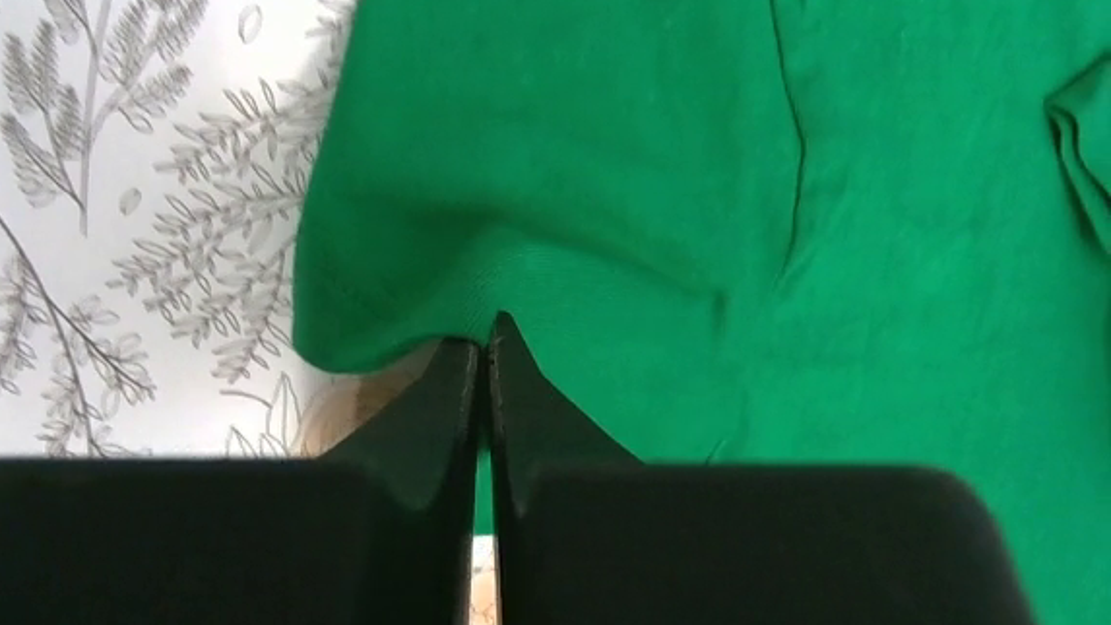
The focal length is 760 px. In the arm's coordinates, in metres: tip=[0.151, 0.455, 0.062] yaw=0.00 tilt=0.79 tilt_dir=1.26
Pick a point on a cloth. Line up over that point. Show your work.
Cloth: at (704, 115)
Where the gripper would land: (463, 311)
Offset right in the image ≈ 0.069 m
Offset up in the image ≈ 0.043 m
Image right, in the arm's axes = (cos(yaw), sin(yaw)) = (cos(0.00), sin(0.00)) = (1.000, 0.000)
Image up, in the arm's axes = (-sin(yaw), cos(yaw)) = (0.000, 1.000)
Move = offset right × image right + offset up × image up = 0.069 × (1.000, 0.000) + 0.043 × (0.000, 1.000) = (0.069, 0.043) m
New position = tip + move = (0.151, 0.455) + (0.069, 0.043) = (0.220, 0.498) m
Length of the move = √(0.069² + 0.043²) = 0.081 m
Lined up to begin with (within 0.02 m)? 0.081 ≥ 0.02, so no
